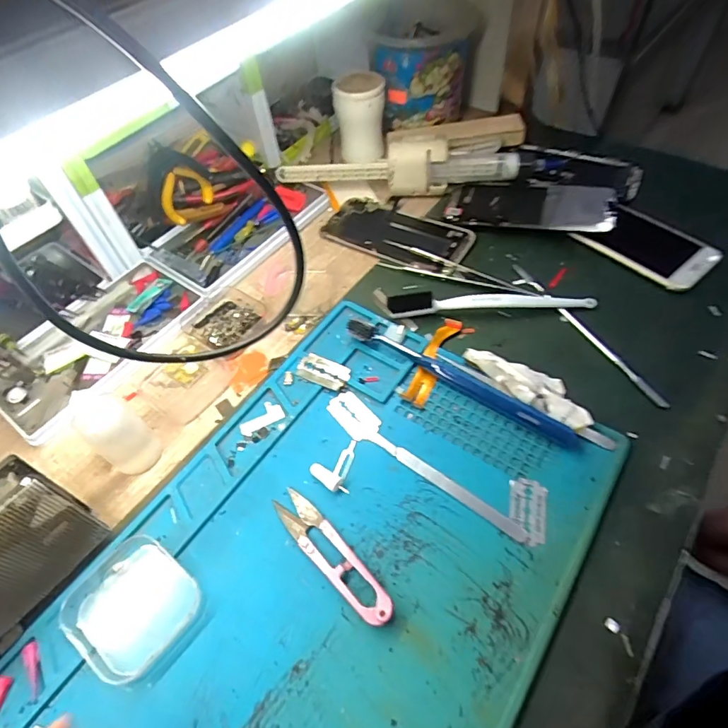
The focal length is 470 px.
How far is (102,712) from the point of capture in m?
0.25

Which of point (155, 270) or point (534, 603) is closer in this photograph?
point (534, 603)

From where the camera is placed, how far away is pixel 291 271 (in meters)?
0.45

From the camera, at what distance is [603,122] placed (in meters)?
1.01

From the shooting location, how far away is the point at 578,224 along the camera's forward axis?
430 millimetres

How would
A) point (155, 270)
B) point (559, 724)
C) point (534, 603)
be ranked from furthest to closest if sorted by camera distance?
point (155, 270)
point (534, 603)
point (559, 724)

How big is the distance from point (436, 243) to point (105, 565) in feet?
1.21

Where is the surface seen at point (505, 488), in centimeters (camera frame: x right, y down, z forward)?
(9.3, 8.2, 30.8)

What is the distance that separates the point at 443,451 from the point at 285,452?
0.367ft

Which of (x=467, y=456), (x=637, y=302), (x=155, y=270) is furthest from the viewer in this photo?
(x=155, y=270)

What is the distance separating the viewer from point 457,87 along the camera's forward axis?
525 mm

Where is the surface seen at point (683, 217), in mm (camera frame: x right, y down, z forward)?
(306, -140, 448)

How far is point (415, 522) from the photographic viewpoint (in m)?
0.30

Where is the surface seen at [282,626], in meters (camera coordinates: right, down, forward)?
(-0.047, 0.152, 0.271)

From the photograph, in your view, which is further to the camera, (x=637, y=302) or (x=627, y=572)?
(x=637, y=302)

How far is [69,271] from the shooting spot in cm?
44.3

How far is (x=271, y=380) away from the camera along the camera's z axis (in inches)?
14.47

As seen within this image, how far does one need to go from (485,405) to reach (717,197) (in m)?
0.35

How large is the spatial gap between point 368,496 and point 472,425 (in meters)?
0.09

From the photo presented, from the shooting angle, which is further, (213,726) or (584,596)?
(584,596)

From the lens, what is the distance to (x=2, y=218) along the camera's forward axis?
363 millimetres

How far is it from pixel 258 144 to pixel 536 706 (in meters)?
0.55

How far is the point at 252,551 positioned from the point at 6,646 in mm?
145
